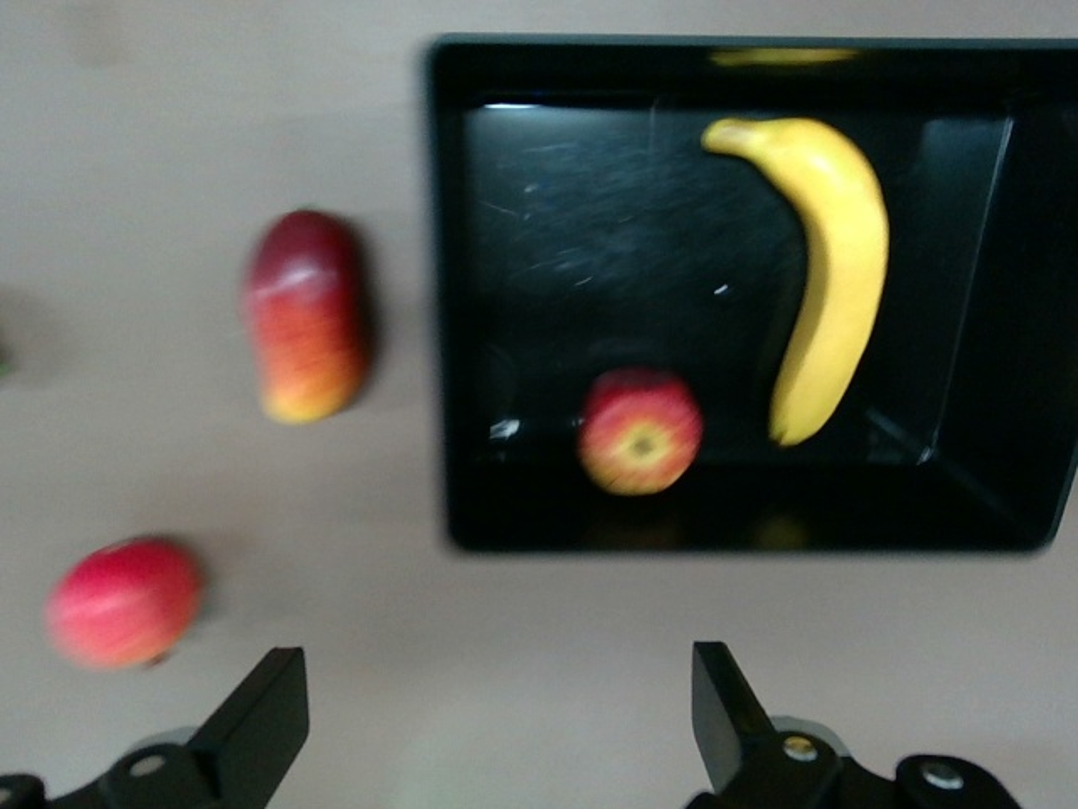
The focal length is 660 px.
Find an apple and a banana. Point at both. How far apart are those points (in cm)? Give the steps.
Apple: at (642, 425), depth ≈ 35.6 cm
Banana: at (811, 160), depth ≈ 33.3 cm
Gap across the image ≈ 16.0 cm
Depth gap = 35.6 - 33.3 = 2.3 cm
Total distance = √(gap across the image² + depth gap²) = √(16.0² + 2.3²) = 16.2 cm
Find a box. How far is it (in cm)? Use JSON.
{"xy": [600, 245], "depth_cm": 38.1}
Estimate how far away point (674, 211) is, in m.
0.374
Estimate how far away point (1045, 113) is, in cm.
33.7
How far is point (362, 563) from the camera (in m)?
0.458
